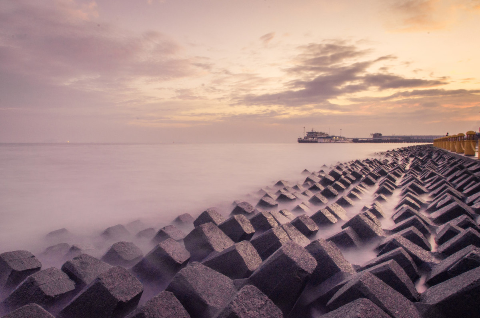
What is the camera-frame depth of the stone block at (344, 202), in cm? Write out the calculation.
Opposite edges: (335, 202), (353, 202)
Actual size across the line of sight ≈ 30.0 cm
Size in the image = 353 - 335 = 18 px
Focal length ≈ 270 px
Distance from the camera = focal length · actual size / size in the image = 270 · 30.0 / 18 = 450.0 cm
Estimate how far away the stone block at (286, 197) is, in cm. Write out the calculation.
Opposite edges: (277, 197), (296, 197)
Actual size across the line of sight ≈ 35.5 cm
Size in the image = 296 - 277 = 19 px
Distance from the camera = focal length · actual size / size in the image = 270 · 35.5 / 19 = 504.5 cm
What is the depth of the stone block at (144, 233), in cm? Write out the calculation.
Opposite edges: (136, 234), (155, 233)
Actual size across the line of sight ≈ 23.9 cm
Size in the image = √((155 - 136)² + (234 - 233)²) = 19 px
Distance from the camera = focal length · actual size / size in the image = 270 · 23.9 / 19 = 339.6 cm
